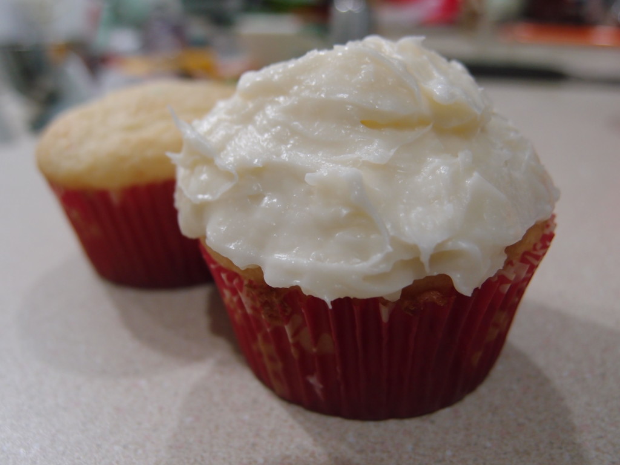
Let me know the depth of the pleated paper liner at (373,342). Give it in inches. No need to be exact.
5 inches
Judging by depth only, is the golden cupcake top at (124,135) nearer to the viewer than the surface at (428,200)?
No
Report the point-to-point distance between the golden cupcake top at (124,135) and the pleated paper liner at (373,342). Give it in inches. No need to be exact.
3 inches
What's the depth to the surface at (198,220), in inches? No need to be exact.
6 inches
Give me the depth of the surface at (482,228). Give it in inches. No need to be exact.
5 inches
